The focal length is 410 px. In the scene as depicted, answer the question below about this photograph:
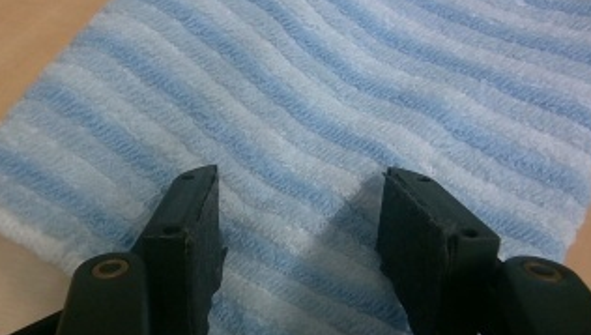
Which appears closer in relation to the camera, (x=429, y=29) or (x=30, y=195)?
(x=30, y=195)

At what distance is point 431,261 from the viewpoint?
0.079 m

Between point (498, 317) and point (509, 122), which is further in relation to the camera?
point (509, 122)

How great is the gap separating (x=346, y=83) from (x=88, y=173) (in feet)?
0.273

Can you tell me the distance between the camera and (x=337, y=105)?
13.0 cm

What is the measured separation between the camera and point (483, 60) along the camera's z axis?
14.7 centimetres

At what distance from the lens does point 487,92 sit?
5.43 inches

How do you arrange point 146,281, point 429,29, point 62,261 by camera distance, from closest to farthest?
point 146,281, point 62,261, point 429,29

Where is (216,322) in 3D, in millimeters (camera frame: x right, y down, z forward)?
(-18, 35, 89)

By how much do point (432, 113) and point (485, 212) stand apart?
0.035 m

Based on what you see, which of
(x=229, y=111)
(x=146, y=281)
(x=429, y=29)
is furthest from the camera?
(x=429, y=29)

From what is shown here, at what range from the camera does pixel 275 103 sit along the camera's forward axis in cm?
12.5

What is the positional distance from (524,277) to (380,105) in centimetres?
7.4

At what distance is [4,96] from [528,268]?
147 millimetres

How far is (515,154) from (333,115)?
0.054 meters

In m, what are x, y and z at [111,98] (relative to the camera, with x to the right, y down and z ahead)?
(-0.049, -0.018, 0.105)

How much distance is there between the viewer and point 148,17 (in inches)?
4.70

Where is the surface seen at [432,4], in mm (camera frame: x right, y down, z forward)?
(51, -61, 160)

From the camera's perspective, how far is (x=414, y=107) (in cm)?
13.2

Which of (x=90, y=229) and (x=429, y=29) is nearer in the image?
(x=90, y=229)

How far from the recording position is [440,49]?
0.490ft

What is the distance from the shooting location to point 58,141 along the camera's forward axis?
0.317ft
